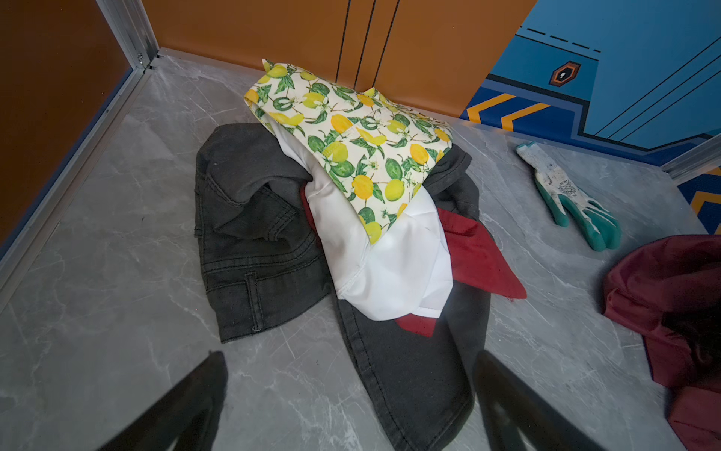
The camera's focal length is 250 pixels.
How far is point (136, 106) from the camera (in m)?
0.364
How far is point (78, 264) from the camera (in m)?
0.264
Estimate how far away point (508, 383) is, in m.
0.076
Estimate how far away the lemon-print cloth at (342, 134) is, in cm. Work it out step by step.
Actual span: about 19.3 cm
Edges: (264, 76), (417, 190)
Span in pixels = sqrt((417 - 264)^2 + (190 - 76)^2) = 191 px
Depth = focal length * actual span / span in pixels = 250 * 19.3 / 191 = 25.3 cm
